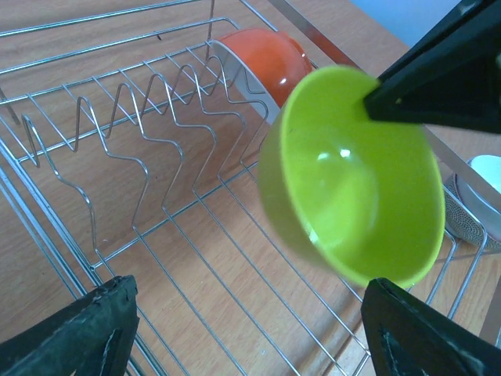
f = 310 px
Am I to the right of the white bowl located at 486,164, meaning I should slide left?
no

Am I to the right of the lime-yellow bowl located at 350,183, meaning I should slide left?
no

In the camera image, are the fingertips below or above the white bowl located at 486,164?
below

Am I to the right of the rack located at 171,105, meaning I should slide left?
yes

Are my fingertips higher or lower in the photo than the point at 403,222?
lower

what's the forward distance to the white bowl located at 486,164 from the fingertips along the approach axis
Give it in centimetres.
approx. 27.9 centimetres

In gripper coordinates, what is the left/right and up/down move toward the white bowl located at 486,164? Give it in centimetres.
28.7 centimetres right / 6.7 centimetres down

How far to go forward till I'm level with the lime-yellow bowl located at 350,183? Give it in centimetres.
approx. 11.0 centimetres

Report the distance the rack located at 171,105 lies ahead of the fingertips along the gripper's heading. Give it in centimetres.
approx. 28.0 centimetres

